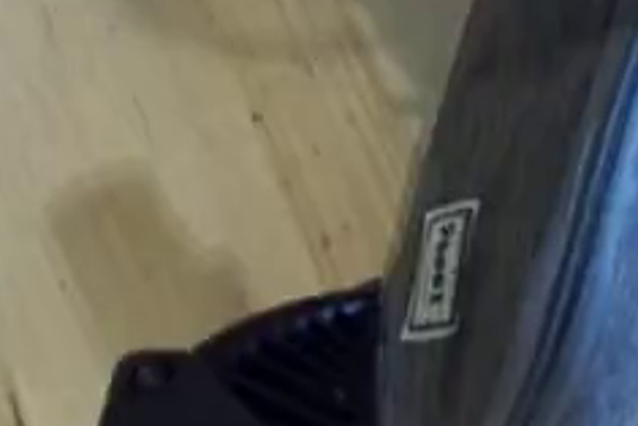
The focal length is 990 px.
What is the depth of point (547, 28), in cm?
21.0
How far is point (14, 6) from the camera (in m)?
0.31
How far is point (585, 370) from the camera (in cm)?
21.2
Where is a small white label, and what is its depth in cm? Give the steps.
Pixel: (433, 321)
Edges: (427, 341), (452, 205)
Apparent size = sqrt((452 - 427)**2 + (341 - 205)**2) = 138 px
True size ~ 3.1 cm
Distance = focal length * true size / apparent size = 990 * 3.1 / 138 = 22.2 cm
